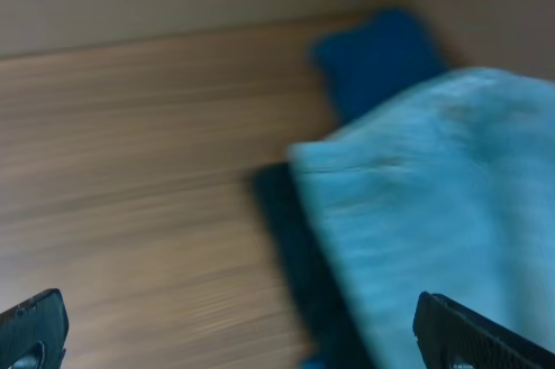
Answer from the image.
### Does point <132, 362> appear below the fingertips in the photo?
yes

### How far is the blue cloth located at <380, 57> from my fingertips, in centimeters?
43.1 cm

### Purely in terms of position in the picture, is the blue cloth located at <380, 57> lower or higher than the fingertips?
higher

